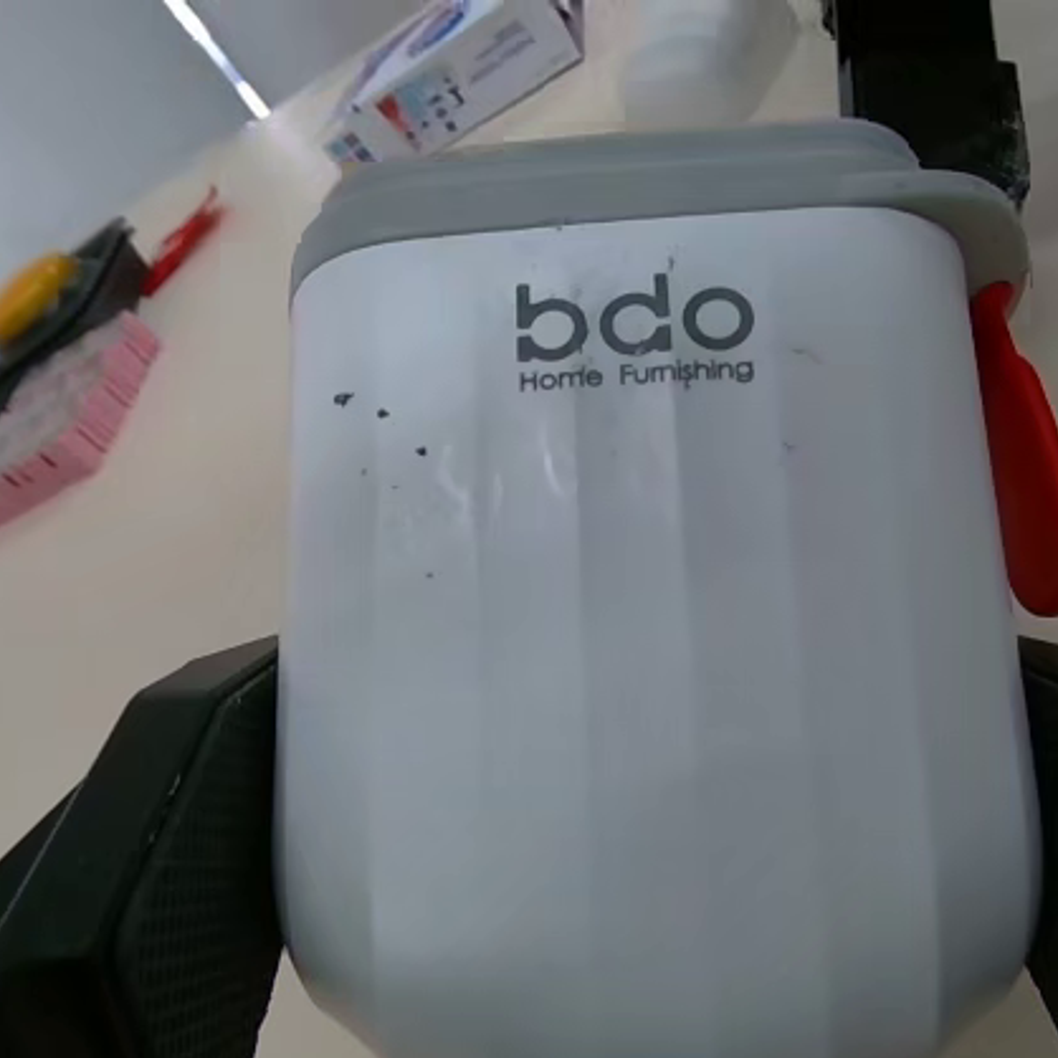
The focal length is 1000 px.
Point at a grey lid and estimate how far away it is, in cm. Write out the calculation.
Position in the image: (844, 163)
Edges: (325, 205), (1011, 205)
Apparent size = 1011 − 325 = 686 px
Real size ≈ 6.3 cm
Depth = focal length × real size / apparent size = 1000 × 6.3 / 686 = 9.2 cm
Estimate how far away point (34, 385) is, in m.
0.486
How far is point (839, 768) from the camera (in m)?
0.070
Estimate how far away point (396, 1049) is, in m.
0.072
